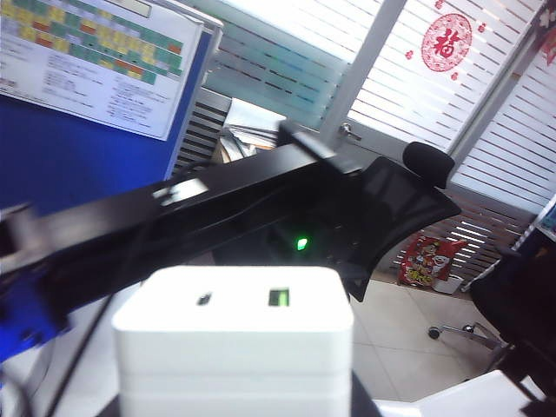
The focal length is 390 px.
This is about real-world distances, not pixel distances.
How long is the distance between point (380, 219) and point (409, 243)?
1.18 meters

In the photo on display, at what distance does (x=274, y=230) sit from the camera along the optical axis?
0.925 ft

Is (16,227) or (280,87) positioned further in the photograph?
(280,87)

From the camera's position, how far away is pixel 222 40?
1701 mm

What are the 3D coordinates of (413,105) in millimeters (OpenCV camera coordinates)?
(678, -550, 2089)

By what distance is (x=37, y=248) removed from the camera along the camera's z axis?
20.5 centimetres

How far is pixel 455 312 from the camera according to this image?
2.70 m

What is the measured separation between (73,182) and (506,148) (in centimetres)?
239.5

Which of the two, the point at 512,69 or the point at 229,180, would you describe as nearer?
the point at 229,180

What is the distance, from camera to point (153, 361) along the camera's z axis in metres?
0.07

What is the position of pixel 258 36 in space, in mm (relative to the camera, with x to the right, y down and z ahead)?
(-118, -759, 1729)

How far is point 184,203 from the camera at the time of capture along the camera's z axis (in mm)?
251

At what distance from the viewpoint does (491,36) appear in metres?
1.99

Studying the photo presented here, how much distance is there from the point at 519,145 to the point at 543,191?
1.560 ft

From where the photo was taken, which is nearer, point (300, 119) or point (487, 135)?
point (300, 119)

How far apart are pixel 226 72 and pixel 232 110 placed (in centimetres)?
16.7

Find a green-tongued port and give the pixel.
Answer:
[278, 298]

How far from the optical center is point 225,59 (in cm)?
174.5
